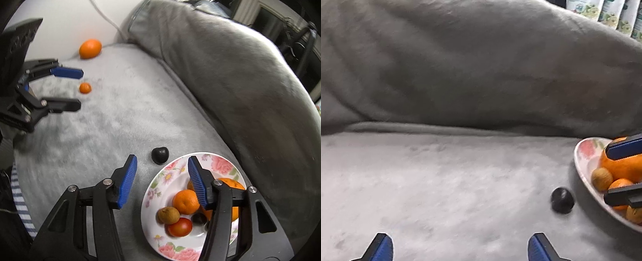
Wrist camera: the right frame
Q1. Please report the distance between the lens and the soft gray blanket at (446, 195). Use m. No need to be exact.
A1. Maybe 0.22 m.

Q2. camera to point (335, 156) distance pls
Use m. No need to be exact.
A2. About 0.24 m from the camera.

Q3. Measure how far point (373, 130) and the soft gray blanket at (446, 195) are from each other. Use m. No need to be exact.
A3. Straight line: 0.15 m.

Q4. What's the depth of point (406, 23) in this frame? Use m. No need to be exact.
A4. Somewhere near 0.24 m.

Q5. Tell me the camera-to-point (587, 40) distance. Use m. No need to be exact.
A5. Somewhere near 0.30 m.

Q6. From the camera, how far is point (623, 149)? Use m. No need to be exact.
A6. I'd estimate 0.20 m.

